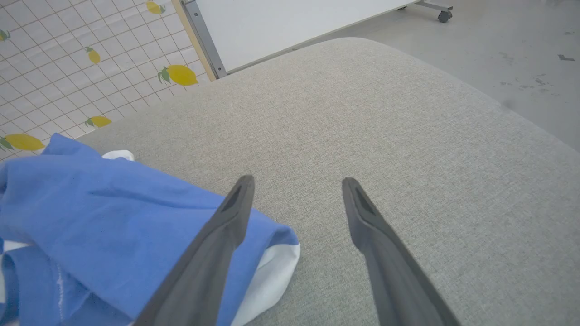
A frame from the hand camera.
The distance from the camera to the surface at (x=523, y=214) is 17.0 cm.
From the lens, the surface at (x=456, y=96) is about 26.5 cm away.
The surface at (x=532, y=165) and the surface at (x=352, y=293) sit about 20.2 cm from each other.
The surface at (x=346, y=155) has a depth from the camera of 22.7 cm.
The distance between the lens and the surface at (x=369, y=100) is 27.8 cm.
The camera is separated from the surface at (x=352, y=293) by 15.4 cm.
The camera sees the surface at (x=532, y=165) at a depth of 19.4 cm.
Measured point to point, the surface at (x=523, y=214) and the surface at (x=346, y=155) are 14.8 cm apart.
